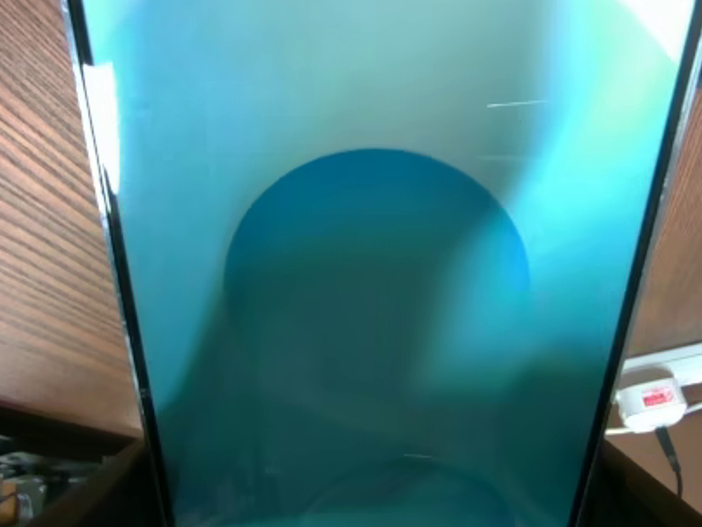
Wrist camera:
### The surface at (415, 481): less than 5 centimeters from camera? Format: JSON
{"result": false}

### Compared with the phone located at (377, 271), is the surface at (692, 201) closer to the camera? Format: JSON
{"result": false}

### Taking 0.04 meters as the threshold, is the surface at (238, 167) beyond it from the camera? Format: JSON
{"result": true}

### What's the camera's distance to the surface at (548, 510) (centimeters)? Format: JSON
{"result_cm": 8.8}

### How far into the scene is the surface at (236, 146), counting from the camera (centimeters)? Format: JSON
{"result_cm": 6.8}

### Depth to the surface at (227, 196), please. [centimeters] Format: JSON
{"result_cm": 7.1}

